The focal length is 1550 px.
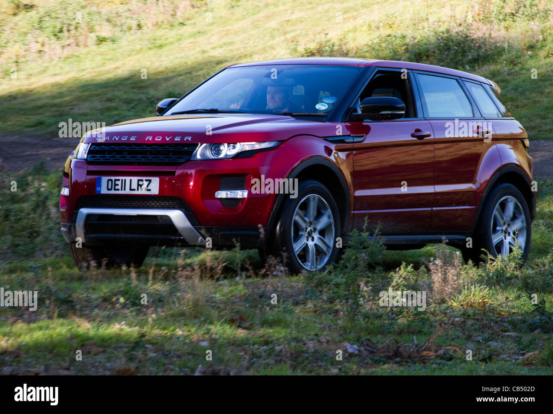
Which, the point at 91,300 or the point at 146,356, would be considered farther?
the point at 91,300

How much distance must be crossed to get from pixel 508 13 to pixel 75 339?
38111 mm

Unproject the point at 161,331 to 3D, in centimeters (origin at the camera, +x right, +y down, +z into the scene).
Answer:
(-66, 72, 894)

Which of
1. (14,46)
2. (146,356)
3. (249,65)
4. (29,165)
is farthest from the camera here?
(14,46)

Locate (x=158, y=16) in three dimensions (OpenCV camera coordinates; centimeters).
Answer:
(-402, -647, 5268)

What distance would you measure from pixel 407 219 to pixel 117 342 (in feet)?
19.5

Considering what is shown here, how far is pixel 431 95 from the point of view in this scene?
1485 centimetres

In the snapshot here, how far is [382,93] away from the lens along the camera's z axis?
46.8ft

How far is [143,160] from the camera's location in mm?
11507

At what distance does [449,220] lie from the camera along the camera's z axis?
1481 cm

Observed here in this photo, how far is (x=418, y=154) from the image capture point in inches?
548

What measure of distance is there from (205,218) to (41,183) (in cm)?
773

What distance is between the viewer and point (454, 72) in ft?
52.0

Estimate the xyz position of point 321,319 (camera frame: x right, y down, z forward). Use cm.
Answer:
(29, 74, 1010)

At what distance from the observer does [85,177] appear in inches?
469

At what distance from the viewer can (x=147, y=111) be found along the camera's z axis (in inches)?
1265

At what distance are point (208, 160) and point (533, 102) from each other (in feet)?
84.1

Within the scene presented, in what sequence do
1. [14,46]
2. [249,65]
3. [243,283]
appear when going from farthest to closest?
[14,46] > [249,65] > [243,283]

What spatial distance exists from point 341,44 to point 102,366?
114 feet

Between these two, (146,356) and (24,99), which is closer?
(146,356)

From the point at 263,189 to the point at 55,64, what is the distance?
32762 mm

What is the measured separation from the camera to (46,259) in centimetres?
1488

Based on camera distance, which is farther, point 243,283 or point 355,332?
point 243,283
